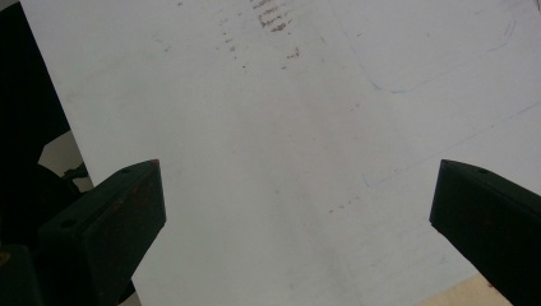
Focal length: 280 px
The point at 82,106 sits 28 centimeters from the camera.
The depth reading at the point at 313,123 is 28 centimeters.
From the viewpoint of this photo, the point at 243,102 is 29 centimeters away.
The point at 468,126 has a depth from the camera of 29 centimeters.
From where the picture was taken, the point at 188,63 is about 29 centimeters away.
